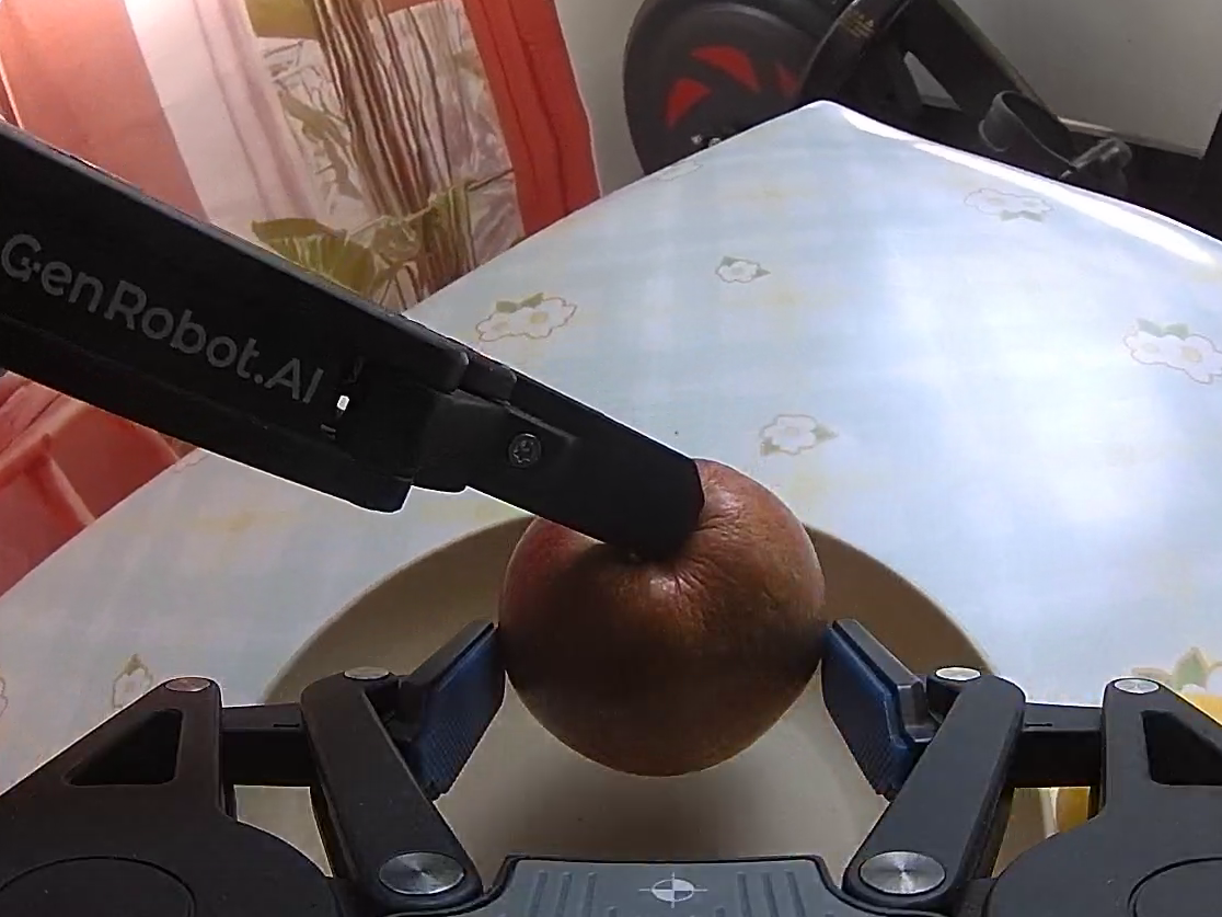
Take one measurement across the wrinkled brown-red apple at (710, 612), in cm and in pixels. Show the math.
True size ≈ 5.3 cm
Edge pixels: (510, 683), (822, 574)
Size in the image = sqrt((822 - 510)^2 + (683 - 574)^2) = 330 px
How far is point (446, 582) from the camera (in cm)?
22.6
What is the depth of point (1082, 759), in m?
0.080
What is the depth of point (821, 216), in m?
0.404
